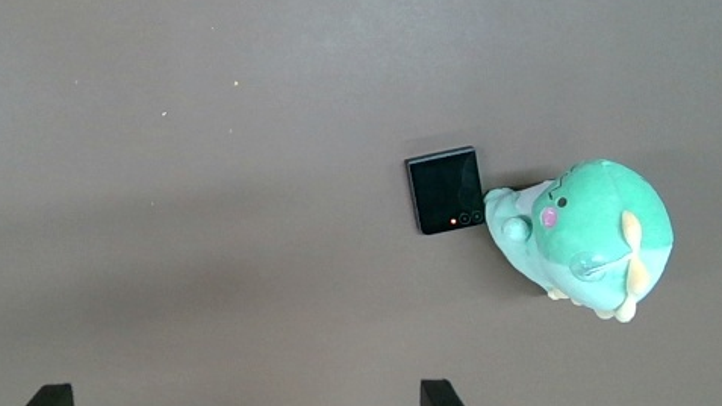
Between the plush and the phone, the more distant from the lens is the phone.
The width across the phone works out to 0.073 m.
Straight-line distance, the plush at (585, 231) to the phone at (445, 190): 0.175 m.
